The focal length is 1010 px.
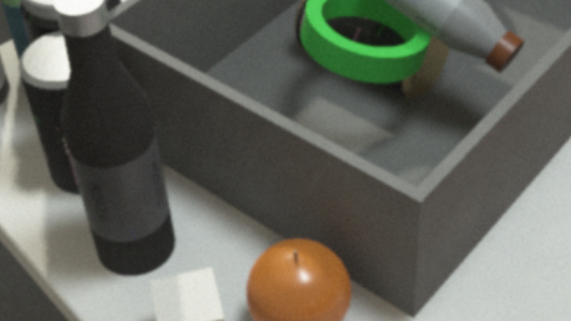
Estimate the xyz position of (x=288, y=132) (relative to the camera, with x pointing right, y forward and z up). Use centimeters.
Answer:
(0.2, 66.9, 1.9)

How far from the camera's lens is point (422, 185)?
627 mm

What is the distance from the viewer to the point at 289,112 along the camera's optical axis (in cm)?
85.0

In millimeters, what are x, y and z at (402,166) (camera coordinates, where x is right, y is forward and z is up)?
(93, 800, -4)

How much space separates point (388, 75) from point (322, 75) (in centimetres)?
13.7

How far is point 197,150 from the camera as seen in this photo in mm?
767

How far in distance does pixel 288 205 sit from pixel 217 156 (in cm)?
6.8

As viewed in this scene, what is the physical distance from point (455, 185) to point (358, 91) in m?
0.228

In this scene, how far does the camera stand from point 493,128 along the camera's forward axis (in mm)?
663

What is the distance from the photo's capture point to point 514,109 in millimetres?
679

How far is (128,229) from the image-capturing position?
27.67 inches

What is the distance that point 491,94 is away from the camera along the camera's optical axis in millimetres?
853

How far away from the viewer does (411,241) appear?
649 millimetres

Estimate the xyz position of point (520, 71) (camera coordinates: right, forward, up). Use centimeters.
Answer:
(20.2, 87.2, 7.7)

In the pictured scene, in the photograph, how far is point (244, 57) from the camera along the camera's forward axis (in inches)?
35.54
